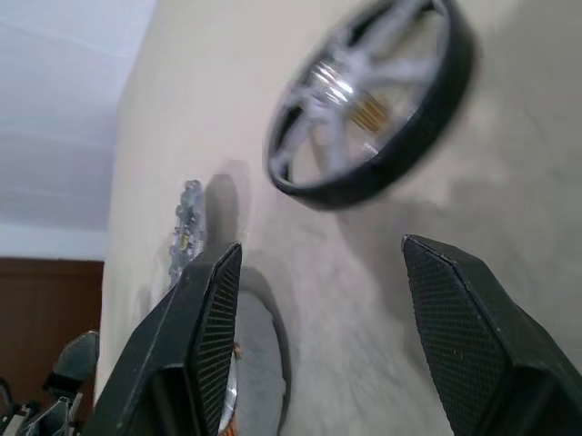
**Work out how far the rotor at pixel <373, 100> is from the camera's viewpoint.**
About 13.6 centimeters.

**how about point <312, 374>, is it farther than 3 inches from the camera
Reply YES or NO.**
YES.

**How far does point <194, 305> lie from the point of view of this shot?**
Close to 6.8 centimeters.

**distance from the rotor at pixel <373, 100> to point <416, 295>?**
Looks like 7.7 centimeters.

